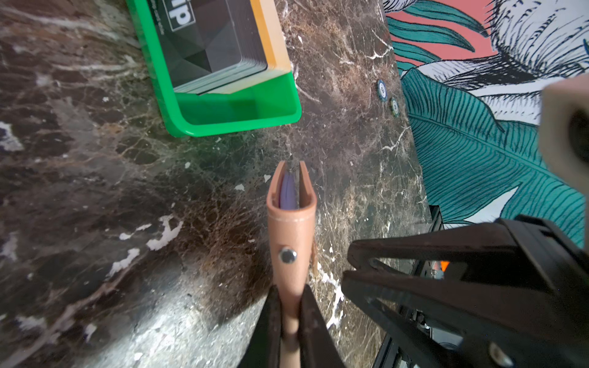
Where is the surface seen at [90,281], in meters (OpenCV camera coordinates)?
(-0.096, 0.047, 0.099)

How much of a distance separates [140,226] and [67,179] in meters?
0.038

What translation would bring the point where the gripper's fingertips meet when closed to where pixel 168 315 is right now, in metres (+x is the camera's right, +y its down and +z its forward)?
(-0.068, 0.023, 0.025)

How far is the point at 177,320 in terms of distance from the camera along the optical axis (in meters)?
0.122

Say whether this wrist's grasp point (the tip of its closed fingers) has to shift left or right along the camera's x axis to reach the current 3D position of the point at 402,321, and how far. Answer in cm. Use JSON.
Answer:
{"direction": "right", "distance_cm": 6.1}

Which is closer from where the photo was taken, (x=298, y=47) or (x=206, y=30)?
(x=206, y=30)

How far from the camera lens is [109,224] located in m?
0.107

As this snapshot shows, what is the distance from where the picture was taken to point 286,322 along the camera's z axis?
0.081 meters

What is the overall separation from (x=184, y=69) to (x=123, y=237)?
0.093m

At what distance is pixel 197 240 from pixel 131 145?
2.57 inches

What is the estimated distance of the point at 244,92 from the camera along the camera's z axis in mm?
173

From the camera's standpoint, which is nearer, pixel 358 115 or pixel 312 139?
pixel 312 139

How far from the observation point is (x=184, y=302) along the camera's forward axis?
0.125 m

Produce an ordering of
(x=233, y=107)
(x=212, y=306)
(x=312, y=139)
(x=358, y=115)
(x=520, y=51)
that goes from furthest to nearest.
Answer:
1. (x=520, y=51)
2. (x=358, y=115)
3. (x=312, y=139)
4. (x=233, y=107)
5. (x=212, y=306)

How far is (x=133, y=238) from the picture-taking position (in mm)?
113

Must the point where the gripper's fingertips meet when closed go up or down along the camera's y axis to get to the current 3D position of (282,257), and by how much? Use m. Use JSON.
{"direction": "up", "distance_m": 0.023}

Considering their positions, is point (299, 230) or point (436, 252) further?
point (436, 252)

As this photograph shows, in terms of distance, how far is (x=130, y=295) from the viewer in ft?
0.356

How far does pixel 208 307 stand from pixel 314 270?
0.106 m

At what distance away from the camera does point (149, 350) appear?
111 millimetres

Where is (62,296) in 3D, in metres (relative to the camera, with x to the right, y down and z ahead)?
(-0.102, 0.050, 0.093)

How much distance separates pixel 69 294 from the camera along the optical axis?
0.094 m

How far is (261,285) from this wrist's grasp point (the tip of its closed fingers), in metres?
0.077

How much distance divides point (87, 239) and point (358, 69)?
1.222 feet

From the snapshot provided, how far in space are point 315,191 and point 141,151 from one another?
15.7cm

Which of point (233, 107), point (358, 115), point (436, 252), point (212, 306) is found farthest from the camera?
point (358, 115)

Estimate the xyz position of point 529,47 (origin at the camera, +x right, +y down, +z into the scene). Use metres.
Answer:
(0.470, -0.238, 0.402)
